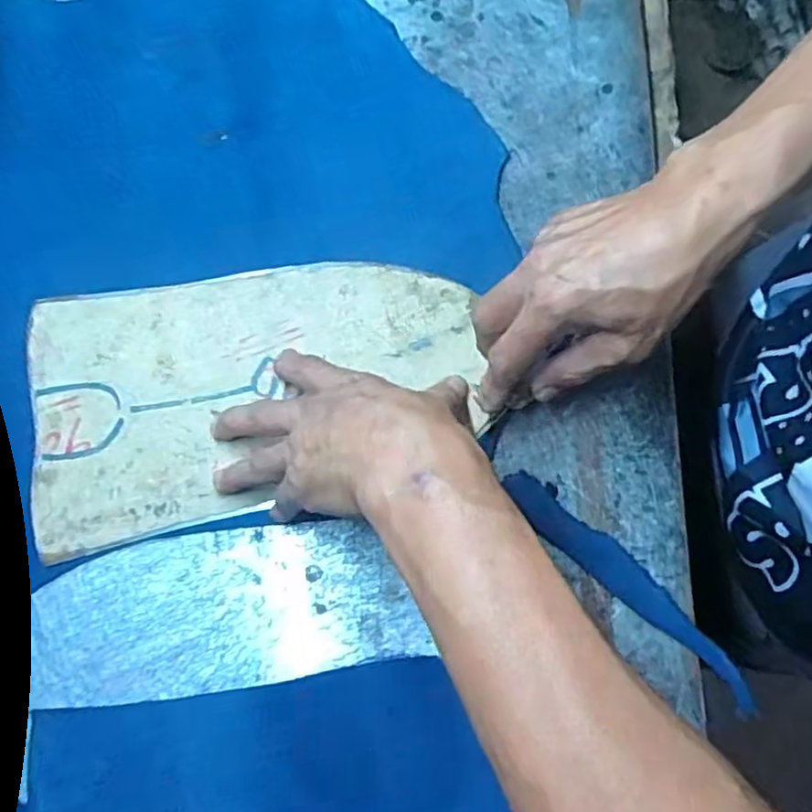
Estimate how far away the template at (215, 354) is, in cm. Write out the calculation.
Endpoints: (35, 431), (485, 368)
True size ~ 28.2 cm
Apparent size = sqrt((485 - 35)**2 + (431 - 368)**2) = 454 px
Focal length ~ 680 px
Depth = focal length * true size / apparent size = 680 * 28.2 / 454 = 42.2 cm
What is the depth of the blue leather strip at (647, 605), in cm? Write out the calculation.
Endpoints: (501, 480), (754, 703)
True size ~ 18.8 cm
Apparent size = sqrt((754 - 501)**2 + (703 - 480)**2) = 337 px
Depth = focal length * true size / apparent size = 680 * 18.8 / 337 = 37.9 cm
